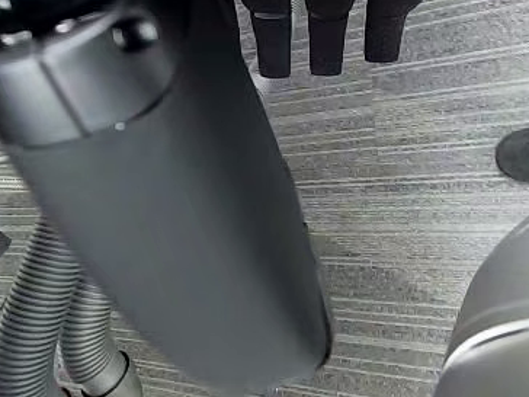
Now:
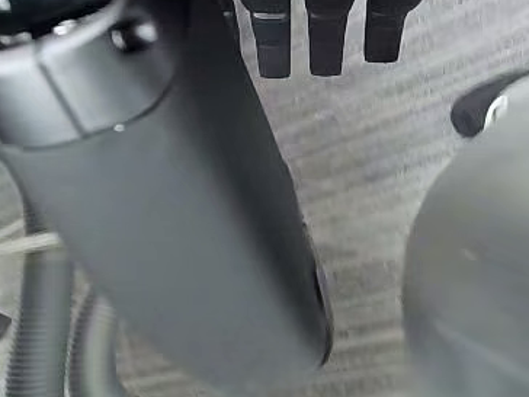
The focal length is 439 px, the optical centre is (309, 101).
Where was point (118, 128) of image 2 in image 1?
moved
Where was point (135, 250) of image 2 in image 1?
on the gripper
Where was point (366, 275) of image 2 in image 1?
[362, 281]
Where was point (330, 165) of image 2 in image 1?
[354, 162]
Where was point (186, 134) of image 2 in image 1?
on the gripper
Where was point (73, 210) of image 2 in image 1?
on the gripper
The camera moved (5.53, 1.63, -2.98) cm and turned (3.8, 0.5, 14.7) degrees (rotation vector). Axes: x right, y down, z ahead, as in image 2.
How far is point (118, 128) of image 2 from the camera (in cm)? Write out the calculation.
Match in image 1: it moved, so can't triangulate
Depth by eye ≈ 5.1 cm
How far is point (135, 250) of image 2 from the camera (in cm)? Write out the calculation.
Match in image 1: it moves with the camera, so can't triangulate
Depth by eye ≈ 6.1 cm
